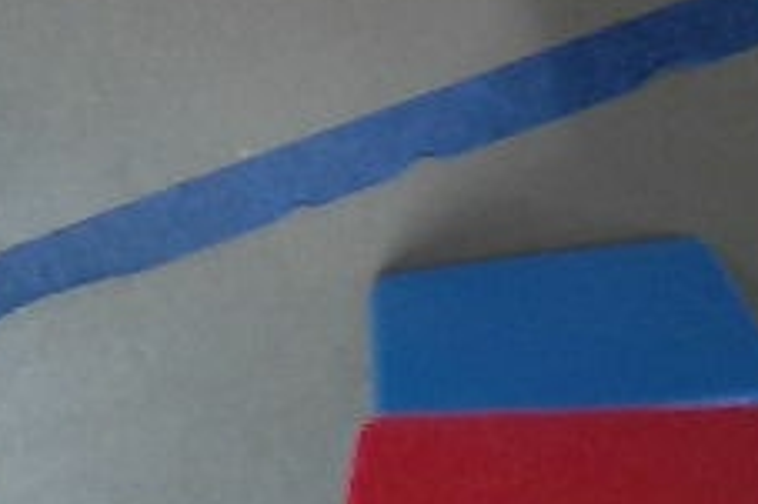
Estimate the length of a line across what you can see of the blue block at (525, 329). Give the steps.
Real size ≈ 4.9 cm
Edges: (372, 336), (756, 320)
Size in pixels = √((756 − 372)² + (336 − 320)²) = 384 px
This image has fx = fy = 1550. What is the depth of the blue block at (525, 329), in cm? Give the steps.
Distance = focal length × real size / size in pixels = 1550 × 4.9 / 384 = 19.8 cm
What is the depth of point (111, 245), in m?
0.21
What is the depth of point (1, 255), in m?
0.21
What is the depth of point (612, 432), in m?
0.16
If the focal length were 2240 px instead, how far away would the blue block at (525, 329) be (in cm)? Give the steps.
Distance = focal length × real size / size in pixels = 2240 × 4.9 / 384 = 28.6 cm
